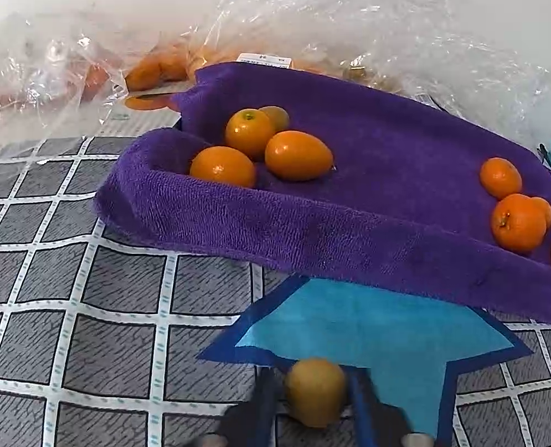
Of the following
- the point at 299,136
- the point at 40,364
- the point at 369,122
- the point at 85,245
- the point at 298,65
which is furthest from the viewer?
the point at 298,65

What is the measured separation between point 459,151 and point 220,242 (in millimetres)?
261

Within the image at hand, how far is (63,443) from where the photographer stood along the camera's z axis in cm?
8.6

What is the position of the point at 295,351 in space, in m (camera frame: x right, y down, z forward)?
(0.008, 0.052, 0.131)

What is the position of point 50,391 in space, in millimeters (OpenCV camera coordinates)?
(-89, 58, 98)

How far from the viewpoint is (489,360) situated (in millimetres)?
137

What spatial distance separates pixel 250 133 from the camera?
0.20 meters

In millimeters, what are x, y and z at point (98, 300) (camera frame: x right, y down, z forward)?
(-79, 30, 134)

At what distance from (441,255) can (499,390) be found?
0.07m

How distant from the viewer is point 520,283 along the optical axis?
148mm

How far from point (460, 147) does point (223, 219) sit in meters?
0.26

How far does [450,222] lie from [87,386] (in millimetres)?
226

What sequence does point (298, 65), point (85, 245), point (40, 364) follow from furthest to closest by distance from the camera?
point (298, 65) > point (85, 245) > point (40, 364)

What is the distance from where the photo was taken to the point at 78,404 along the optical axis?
0.10 metres

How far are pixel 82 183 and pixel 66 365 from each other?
122mm

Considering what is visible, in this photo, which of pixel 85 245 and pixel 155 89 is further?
pixel 155 89

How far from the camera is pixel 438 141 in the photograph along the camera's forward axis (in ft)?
0.98

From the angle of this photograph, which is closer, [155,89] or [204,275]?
[204,275]

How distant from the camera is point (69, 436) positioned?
88 millimetres

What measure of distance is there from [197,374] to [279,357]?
0.109 feet

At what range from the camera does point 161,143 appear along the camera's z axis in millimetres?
168

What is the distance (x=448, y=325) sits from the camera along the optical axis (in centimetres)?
15.1

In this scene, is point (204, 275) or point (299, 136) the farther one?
point (299, 136)
